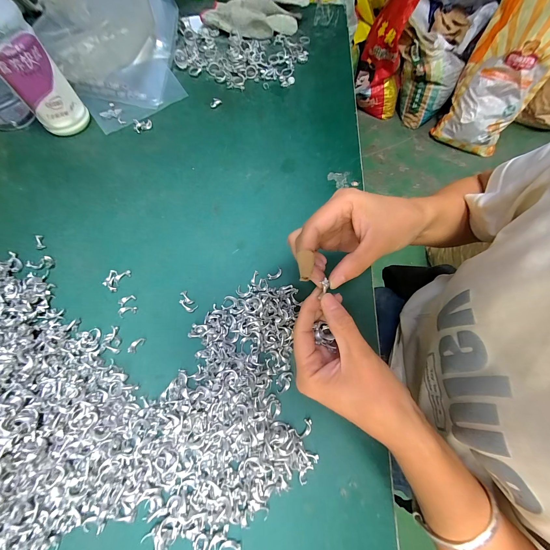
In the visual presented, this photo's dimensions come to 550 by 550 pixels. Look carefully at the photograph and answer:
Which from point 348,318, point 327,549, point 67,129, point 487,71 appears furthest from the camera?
point 487,71

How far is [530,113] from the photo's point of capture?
1.406m

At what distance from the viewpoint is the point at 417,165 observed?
1386mm

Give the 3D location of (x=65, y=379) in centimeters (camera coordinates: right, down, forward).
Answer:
(-21.2, 10.6, 25.1)

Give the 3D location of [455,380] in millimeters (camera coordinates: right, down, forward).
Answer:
(156, 91, 214)

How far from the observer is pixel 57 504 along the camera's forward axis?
21.8 cm

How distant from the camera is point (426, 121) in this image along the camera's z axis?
1.479 meters

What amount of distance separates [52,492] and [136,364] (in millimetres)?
117

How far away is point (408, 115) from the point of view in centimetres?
147.4

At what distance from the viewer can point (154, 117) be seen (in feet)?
1.314

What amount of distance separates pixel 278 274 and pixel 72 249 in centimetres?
26.6

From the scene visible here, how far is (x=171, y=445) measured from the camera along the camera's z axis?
0.239 m

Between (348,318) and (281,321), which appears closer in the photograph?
(348,318)

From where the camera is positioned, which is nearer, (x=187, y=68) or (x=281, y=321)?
(x=281, y=321)

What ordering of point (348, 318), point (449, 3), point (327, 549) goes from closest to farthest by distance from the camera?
1. point (348, 318)
2. point (327, 549)
3. point (449, 3)

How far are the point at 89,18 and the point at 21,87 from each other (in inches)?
9.63

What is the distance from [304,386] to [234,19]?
0.626 metres

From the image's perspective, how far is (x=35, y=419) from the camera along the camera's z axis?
0.222m

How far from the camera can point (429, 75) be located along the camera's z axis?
1297 millimetres

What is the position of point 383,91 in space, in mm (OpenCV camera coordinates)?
(616, -1038, 1400)

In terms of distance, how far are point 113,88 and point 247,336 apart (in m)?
0.460

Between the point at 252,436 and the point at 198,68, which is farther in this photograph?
the point at 198,68

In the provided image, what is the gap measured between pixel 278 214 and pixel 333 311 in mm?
196
